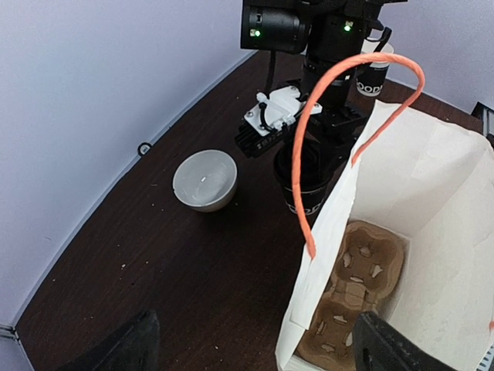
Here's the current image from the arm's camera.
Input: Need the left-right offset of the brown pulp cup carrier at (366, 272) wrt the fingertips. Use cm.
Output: 17 cm to the right
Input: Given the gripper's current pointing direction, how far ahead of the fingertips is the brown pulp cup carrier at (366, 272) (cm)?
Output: 22 cm
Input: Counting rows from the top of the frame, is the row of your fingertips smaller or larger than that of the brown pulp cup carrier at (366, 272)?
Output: larger
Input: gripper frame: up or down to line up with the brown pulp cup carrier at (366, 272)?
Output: down
